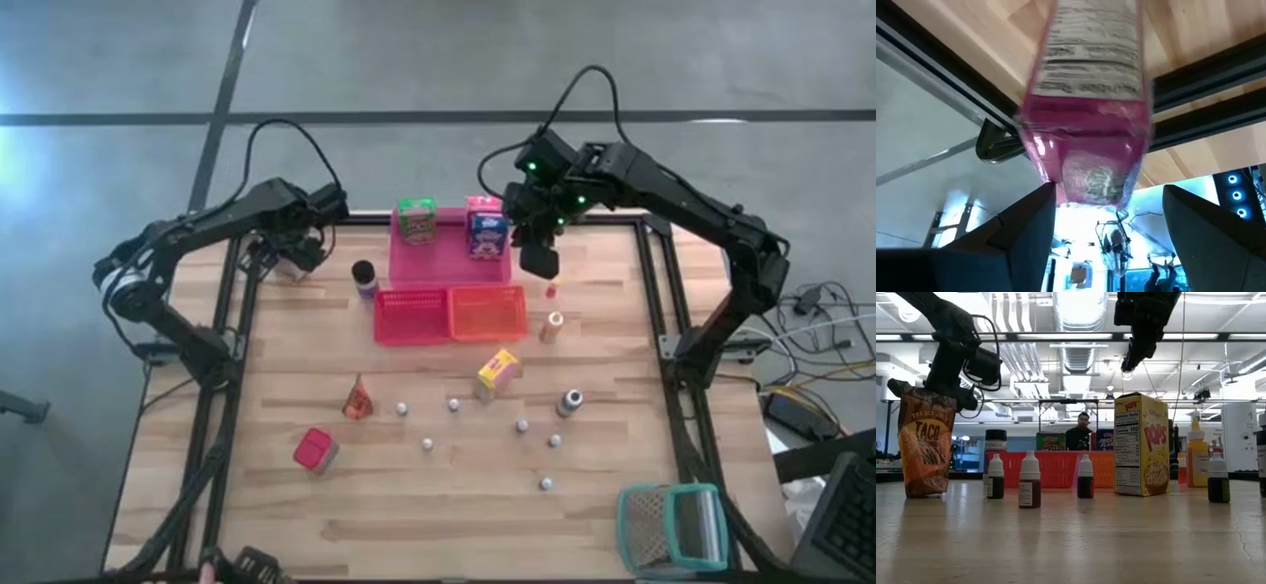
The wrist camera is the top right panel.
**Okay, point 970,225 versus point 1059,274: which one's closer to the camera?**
point 970,225

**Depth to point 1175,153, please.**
0.30 meters

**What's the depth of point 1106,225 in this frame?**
2.64 meters

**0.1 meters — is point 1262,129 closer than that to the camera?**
no

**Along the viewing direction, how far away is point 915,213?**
3.04 meters

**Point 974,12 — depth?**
0.18 meters

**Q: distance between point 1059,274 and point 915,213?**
2.10 meters

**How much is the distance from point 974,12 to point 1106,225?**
2.65 meters

